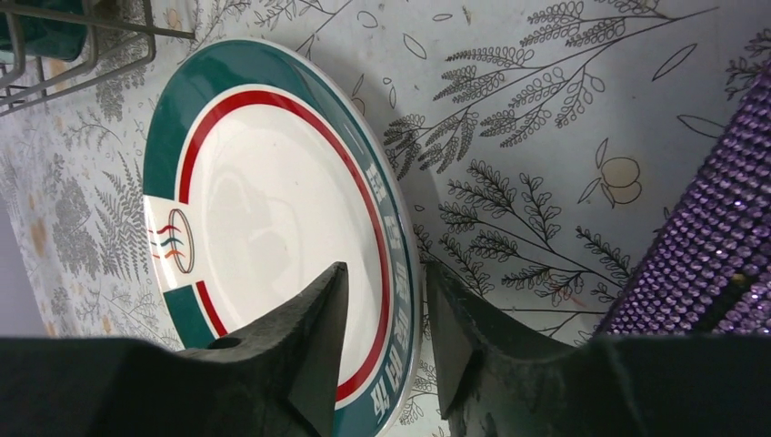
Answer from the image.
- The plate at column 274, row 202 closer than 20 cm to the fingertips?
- yes
